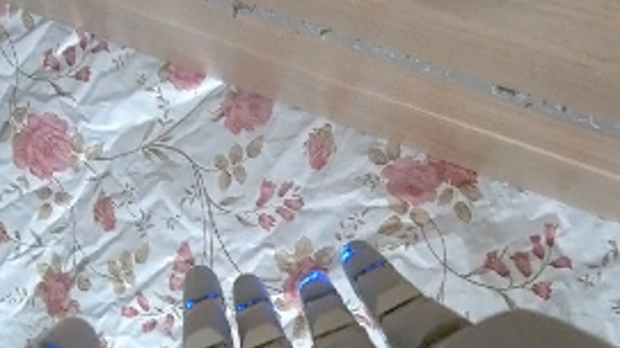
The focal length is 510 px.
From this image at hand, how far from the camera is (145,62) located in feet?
2.092

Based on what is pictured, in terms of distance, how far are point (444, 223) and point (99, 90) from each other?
1.446ft

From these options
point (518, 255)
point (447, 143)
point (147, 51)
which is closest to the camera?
point (447, 143)

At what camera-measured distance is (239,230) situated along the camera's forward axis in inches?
23.07

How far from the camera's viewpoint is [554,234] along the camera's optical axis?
567mm

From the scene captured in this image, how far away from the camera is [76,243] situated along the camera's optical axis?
630 millimetres

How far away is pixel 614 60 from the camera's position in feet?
0.789

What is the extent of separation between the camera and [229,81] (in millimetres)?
610

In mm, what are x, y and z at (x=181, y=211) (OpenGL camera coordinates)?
(-155, -43, -603)

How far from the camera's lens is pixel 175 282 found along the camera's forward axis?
1.934 feet

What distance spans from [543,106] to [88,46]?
1.767 ft

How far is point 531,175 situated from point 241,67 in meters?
0.287

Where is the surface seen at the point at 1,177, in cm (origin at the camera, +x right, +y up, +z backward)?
(-40.9, -0.5, -64.9)

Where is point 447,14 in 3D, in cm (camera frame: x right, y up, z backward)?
(6.1, 6.4, -25.7)

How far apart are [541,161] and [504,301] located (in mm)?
166

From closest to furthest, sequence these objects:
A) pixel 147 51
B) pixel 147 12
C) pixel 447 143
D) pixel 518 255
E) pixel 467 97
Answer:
pixel 467 97 → pixel 147 12 → pixel 447 143 → pixel 518 255 → pixel 147 51

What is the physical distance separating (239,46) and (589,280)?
41.9cm

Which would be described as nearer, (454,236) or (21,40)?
(454,236)

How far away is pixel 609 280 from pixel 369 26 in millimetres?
417

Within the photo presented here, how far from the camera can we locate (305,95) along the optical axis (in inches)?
20.59

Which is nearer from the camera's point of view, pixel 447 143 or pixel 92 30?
pixel 447 143

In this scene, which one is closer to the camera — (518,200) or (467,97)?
(467,97)

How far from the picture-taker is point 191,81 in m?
0.630
